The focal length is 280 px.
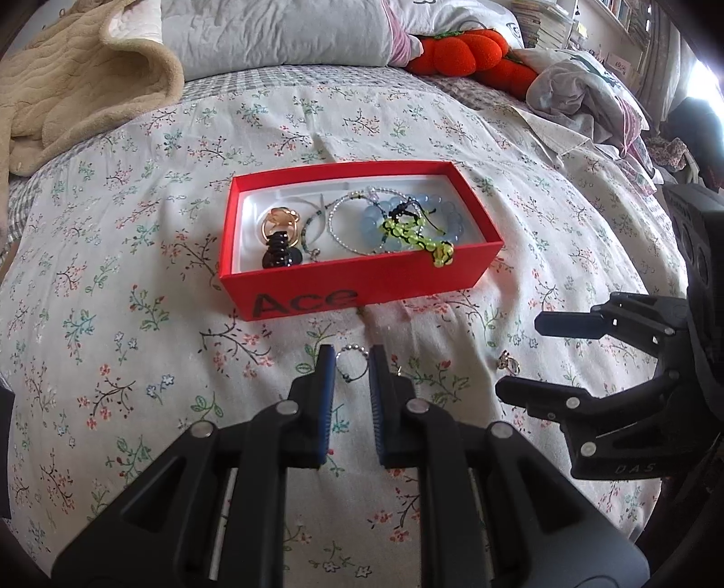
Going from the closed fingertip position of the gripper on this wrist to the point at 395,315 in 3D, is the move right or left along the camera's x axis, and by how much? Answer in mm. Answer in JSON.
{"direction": "right", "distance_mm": 32}

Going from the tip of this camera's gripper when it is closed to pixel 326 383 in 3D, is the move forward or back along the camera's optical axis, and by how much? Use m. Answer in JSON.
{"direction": "back", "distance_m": 0.038}

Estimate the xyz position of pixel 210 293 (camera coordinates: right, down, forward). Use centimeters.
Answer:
(-10.3, 0.7, 18.7)

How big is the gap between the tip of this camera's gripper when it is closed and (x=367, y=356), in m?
0.049

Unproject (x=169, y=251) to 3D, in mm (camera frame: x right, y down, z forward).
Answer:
(-152, -28, 199)

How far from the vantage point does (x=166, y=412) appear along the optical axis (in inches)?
5.36

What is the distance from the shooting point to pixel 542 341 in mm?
185

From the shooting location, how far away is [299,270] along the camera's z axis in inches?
5.77

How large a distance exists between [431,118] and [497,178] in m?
0.170

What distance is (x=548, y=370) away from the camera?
0.170 meters

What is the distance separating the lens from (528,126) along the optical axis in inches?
16.37

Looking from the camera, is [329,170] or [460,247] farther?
[329,170]

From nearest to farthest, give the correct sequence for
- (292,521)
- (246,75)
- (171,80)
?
(292,521)
(171,80)
(246,75)

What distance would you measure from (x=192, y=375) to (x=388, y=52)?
29.42 inches

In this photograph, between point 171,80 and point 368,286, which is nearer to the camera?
point 368,286

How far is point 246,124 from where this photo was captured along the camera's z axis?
0.320 metres

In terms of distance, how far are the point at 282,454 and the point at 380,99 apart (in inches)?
18.31

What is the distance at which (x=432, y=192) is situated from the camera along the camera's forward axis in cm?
20.6

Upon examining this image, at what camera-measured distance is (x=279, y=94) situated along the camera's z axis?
34.0cm

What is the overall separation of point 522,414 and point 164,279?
0.941 feet

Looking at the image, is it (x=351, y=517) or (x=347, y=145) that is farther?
(x=347, y=145)

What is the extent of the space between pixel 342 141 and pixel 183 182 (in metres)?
0.209

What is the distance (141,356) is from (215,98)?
37.3cm

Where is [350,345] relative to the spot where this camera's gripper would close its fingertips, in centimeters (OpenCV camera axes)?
(0.0, 0.5, 5.0)

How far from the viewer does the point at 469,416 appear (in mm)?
147

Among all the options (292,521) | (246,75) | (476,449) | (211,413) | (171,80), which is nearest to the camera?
(476,449)

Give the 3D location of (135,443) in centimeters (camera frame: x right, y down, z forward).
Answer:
(-13.9, 10.3, 11.7)
